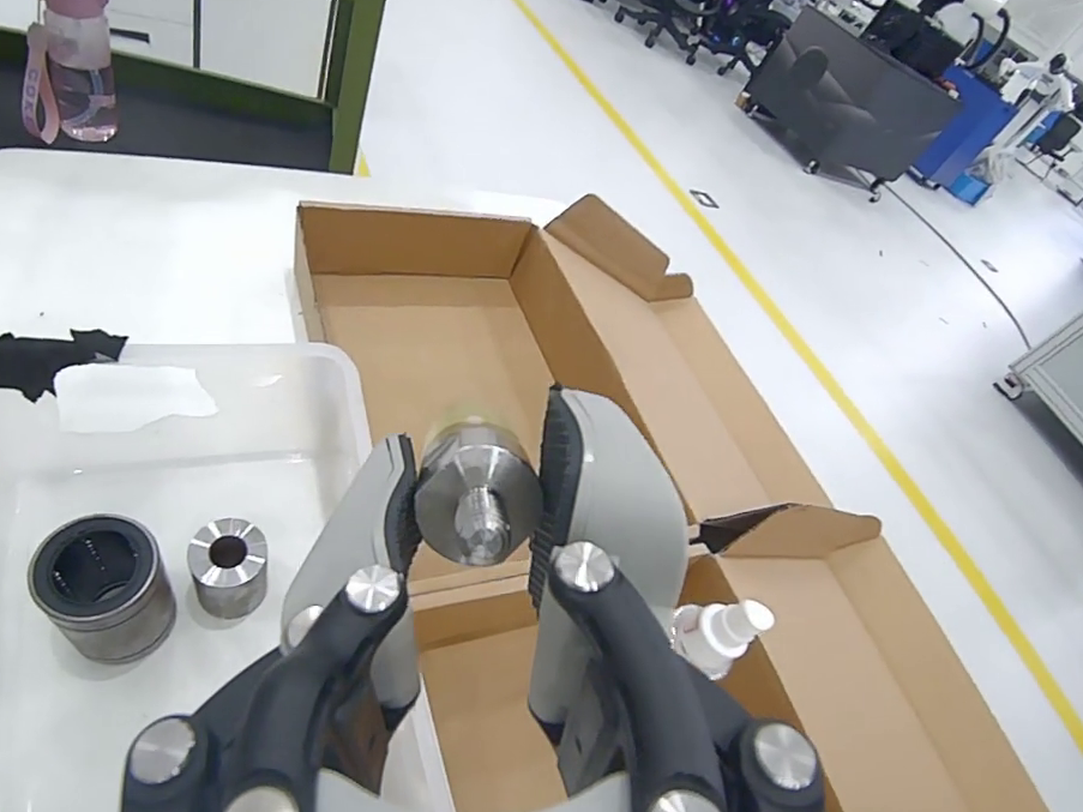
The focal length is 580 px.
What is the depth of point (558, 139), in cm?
230.6
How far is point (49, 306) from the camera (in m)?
0.401
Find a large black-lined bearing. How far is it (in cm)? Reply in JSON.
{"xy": [101, 569], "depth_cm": 28.2}
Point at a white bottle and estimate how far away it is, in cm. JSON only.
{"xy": [708, 635], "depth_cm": 27.3}
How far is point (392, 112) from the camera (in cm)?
198.4
